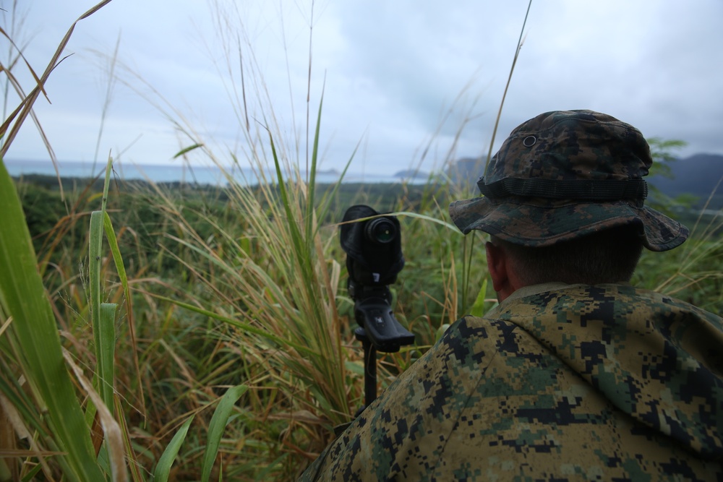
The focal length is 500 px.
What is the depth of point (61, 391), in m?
0.45
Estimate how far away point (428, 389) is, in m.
0.56
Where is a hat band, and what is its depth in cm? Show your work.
Position in the image: (565, 188)
Opposite edges: (477, 186), (646, 189)
Span in pixels = √((646 - 477)² + (189 - 186)²) = 169 px
Physical span ≈ 21.8 cm
Distance from the camera = focal length × physical span / span in pixels = 500 × 21.8 / 169 = 64.5 cm
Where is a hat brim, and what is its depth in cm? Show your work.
Position in the image: (564, 220)
Opposite edges: (451, 216), (687, 231)
Span in pixels = √((687 - 451)² + (231 - 216)²) = 236 px
Physical span ≈ 30.6 cm
Distance from the camera = focal length × physical span / span in pixels = 500 × 30.6 / 236 = 64.8 cm
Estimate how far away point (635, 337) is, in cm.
54.1
